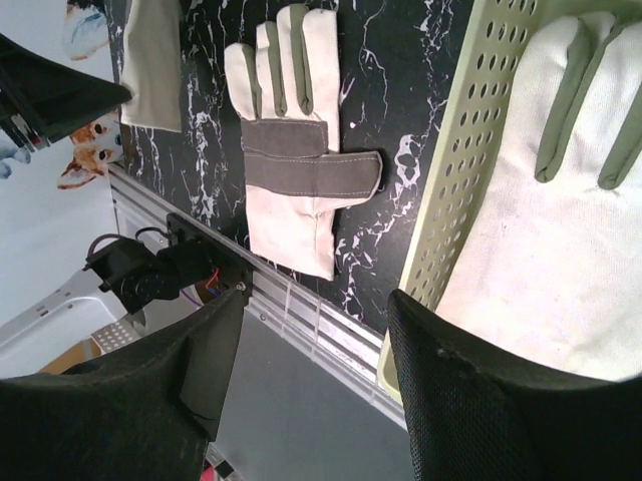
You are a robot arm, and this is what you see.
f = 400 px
<question>Versus the basket at pixel (503, 25), is the glove at pixel (284, 87) further right or further left in the image?</question>
<answer>left</answer>
<question>would the glove at pixel (284, 87) travel farther from the camera or closer to it on its way to the basket at pixel (503, 25)?</question>
<answer>closer</answer>
